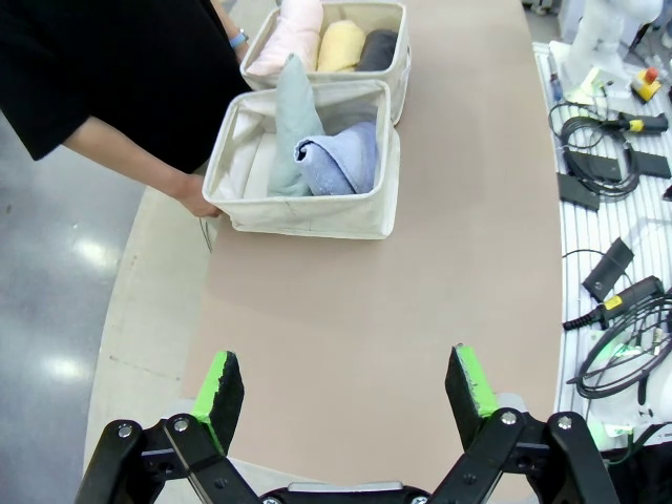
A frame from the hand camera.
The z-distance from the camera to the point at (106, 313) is 168 centimeters.
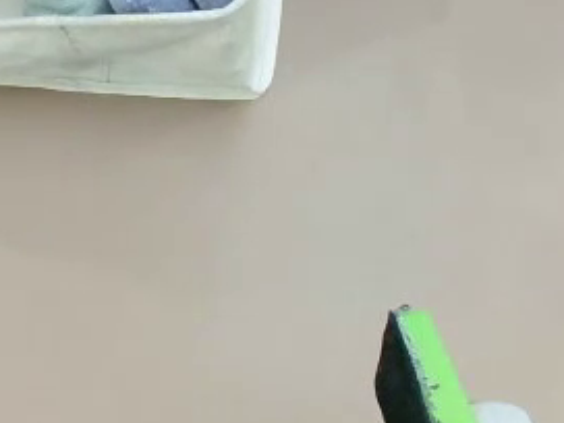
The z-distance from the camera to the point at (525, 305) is 57 centimeters.
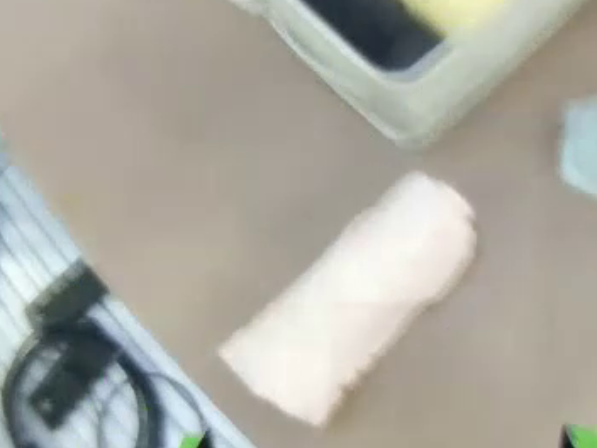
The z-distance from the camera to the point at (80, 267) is 76 centimeters.
